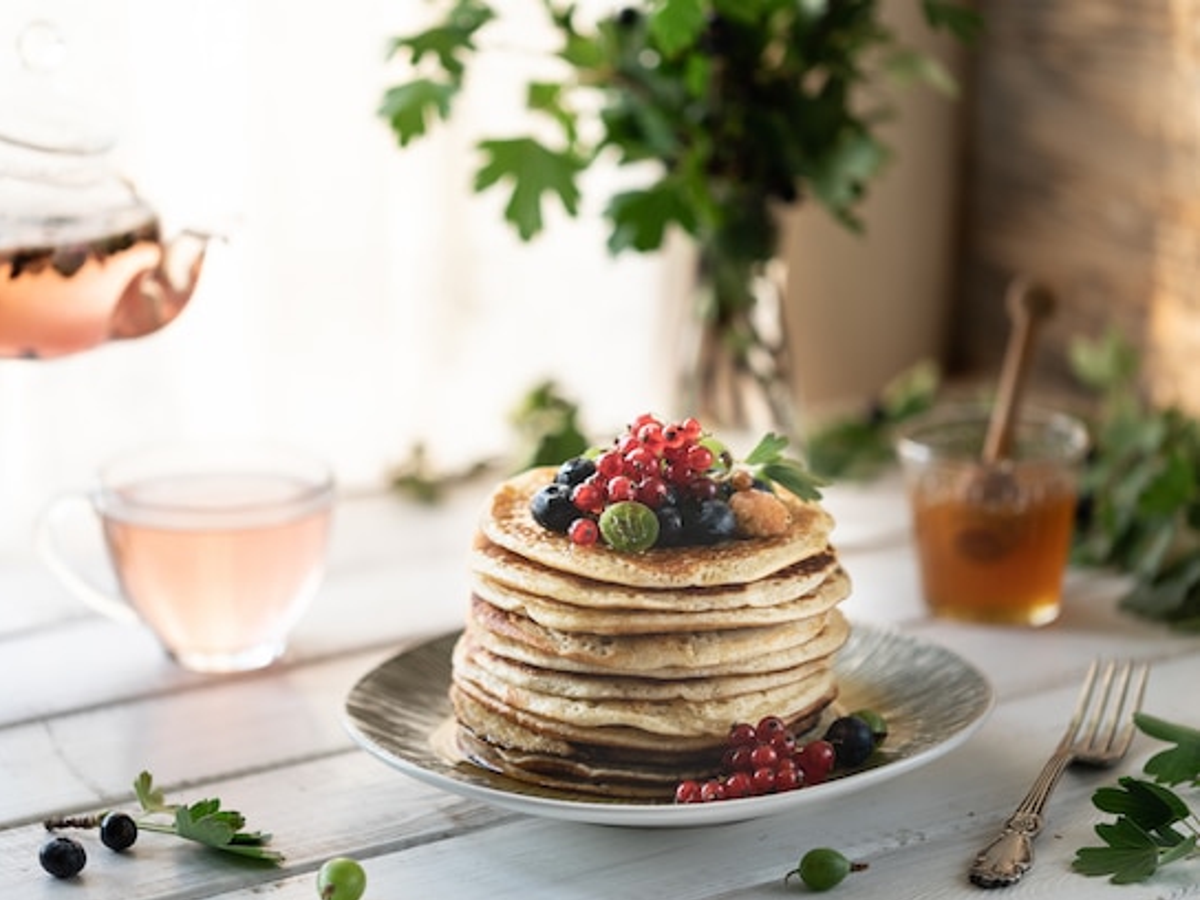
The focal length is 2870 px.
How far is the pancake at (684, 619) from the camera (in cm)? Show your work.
Edge pixels: (476, 596), (851, 591)
Actual span ≈ 11.4 cm
Span in pixels = √((851 - 476)² + (596 - 591)²) = 375 px
Depth = focal length × actual span / span in pixels = 2870 × 11.4 / 375 = 87.2 cm
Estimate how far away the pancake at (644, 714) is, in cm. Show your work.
Edge pixels: (451, 671), (828, 695)
Actual span ≈ 11.5 cm
Span in pixels = √((828 - 451)² + (695 - 671)²) = 378 px
Depth = focal length × actual span / span in pixels = 2870 × 11.5 / 378 = 87.3 cm
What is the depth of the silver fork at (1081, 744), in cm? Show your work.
Edge pixels: (1133, 661), (994, 890)
Actual span ≈ 8.9 cm
Span in pixels = √((1133 - 994)² + (890 - 661)²) = 268 px
Depth = focal length × actual span / span in pixels = 2870 × 8.9 / 268 = 95.3 cm
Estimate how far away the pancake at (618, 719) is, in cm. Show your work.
Edge pixels: (452, 704), (830, 704)
Actual span ≈ 11.7 cm
Span in pixels = 830 - 452 = 378 px
Depth = focal length × actual span / span in pixels = 2870 × 11.7 / 378 = 88.8 cm
